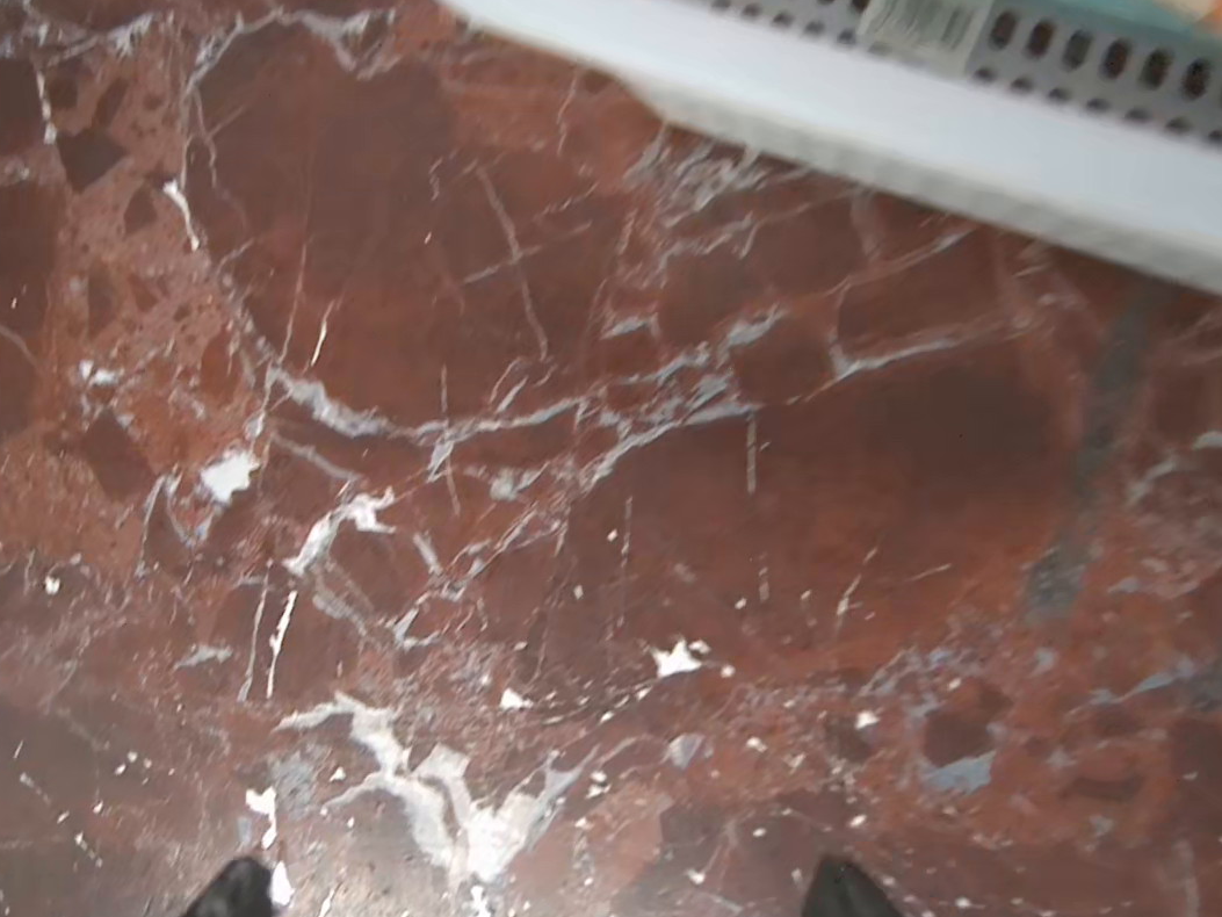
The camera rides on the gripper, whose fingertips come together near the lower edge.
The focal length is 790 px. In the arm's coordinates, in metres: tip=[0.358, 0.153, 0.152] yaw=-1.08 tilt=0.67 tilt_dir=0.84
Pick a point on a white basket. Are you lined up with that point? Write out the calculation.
White basket: pixel (952, 157)
Spot straight below the gripper: (646, 710)
Offset right in the image ≈ 0.061 m
Offset up in the image ≈ 0.095 m
Image right, in the arm's axes = (cos(yaw), sin(yaw)) = (cos(-1.08), sin(-1.08)) = (0.471, -0.882)
Image up, in the arm's axes = (-sin(yaw), cos(yaw)) = (0.882, 0.471)
Move = offset right × image right + offset up × image up = 0.061 × (0.471, -0.882) + 0.095 × (0.882, 0.471) = (0.113, -0.009) m
Target = tip + move = (0.358, 0.153) + (0.113, -0.009) = (0.471, 0.144) m
Distance to move = √(0.113² + (-0.009)²) = 0.113 m
Lined up (within 0.02 m)? 0.113 ≥ 0.02, so no
